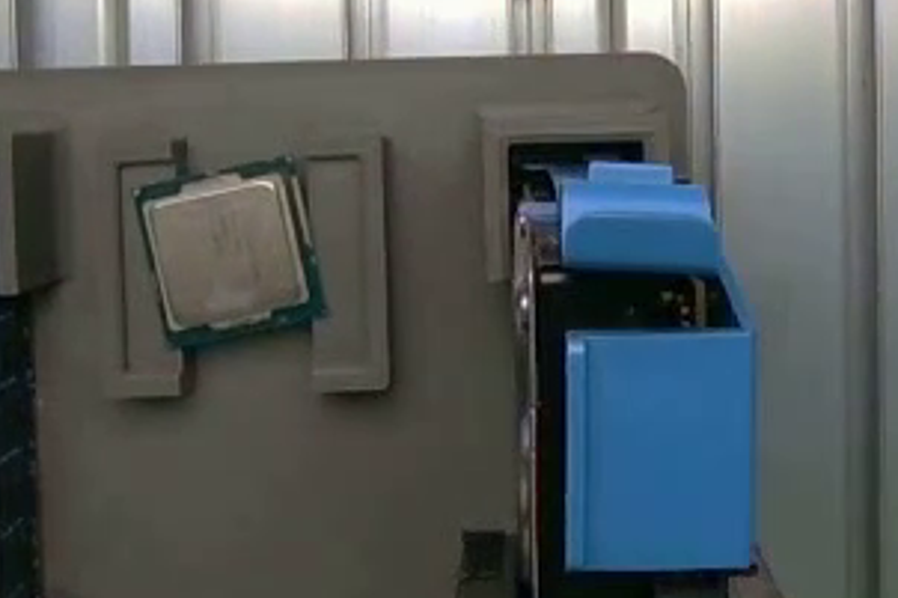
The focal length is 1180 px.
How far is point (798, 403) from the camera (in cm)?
28.8
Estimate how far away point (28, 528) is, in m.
0.269
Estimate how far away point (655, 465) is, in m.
0.122
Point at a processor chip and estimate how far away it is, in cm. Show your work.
Pixel: (224, 233)
Endpoints: (214, 172), (247, 333)
Apparent size = √((247 - 214)² + (333 - 172)²) = 164 px
True size ≈ 3.7 cm
Depth = focal length × true size / apparent size = 1180 × 3.7 / 164 = 26.6 cm
